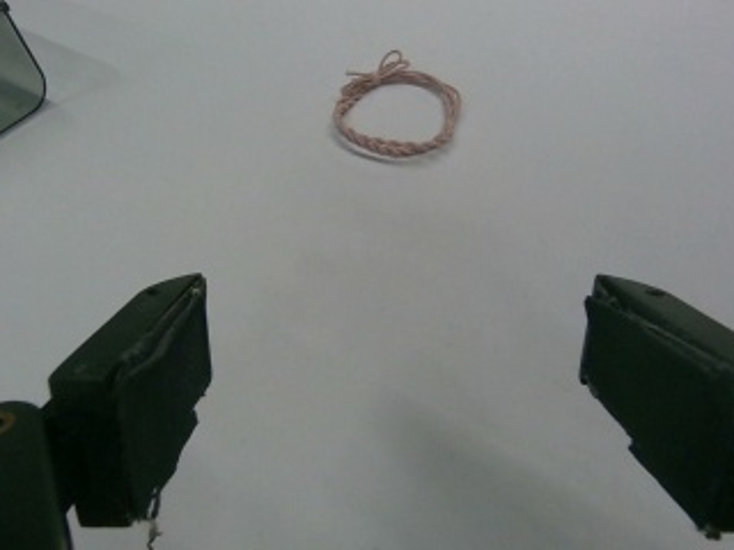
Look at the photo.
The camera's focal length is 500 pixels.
> In three-dimensional space, how far apart are pixel [652, 519] and pixel [393, 301]? Reply in plain English.
Close to 9.5 cm.
> I want to know how far pixel [652, 519] is from the camera. Reply in plain English.
Roughly 13.3 cm.
> How far does the camera sit from pixel [393, 301]? Reply in plain English.
17.2 cm from the camera.
